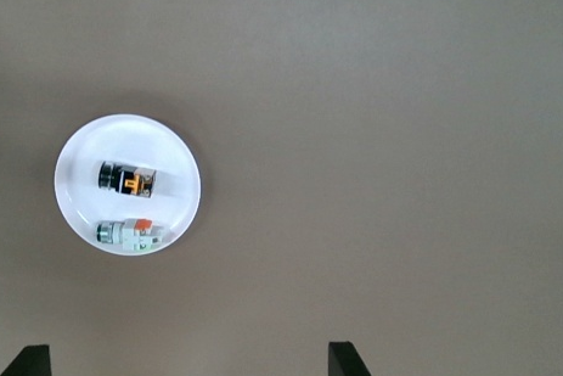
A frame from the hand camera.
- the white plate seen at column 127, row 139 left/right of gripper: Left
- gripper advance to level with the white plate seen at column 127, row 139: 17.0 in
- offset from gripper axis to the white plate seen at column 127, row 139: Left 4.0 in, then up 2.4 in
